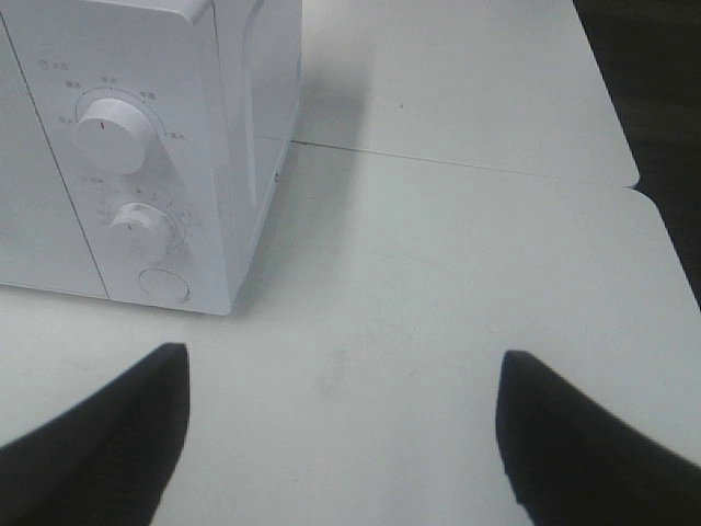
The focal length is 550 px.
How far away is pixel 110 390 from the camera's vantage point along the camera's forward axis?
0.090 meters

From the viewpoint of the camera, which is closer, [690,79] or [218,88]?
[218,88]

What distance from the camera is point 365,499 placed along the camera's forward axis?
13.71 inches

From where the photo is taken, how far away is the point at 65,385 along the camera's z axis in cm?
38.5

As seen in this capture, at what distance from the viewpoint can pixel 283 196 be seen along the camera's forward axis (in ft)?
1.746

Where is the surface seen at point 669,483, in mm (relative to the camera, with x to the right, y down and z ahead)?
(42, 32, 73)

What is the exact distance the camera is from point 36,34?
265 mm

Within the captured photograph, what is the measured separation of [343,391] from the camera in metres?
0.397

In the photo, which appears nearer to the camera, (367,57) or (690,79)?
(367,57)

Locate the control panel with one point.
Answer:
(126, 209)

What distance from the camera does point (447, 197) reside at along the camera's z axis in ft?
1.806

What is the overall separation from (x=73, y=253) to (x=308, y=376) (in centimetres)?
18.5

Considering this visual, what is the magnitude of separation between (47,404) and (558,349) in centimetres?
37.6

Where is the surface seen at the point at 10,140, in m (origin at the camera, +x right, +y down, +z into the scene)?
(-0.194, -0.058, 0.315)

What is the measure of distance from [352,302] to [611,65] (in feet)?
6.984

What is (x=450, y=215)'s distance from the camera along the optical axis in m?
0.534

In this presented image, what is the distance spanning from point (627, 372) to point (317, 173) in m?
0.329

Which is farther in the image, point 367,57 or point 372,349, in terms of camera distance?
point 367,57
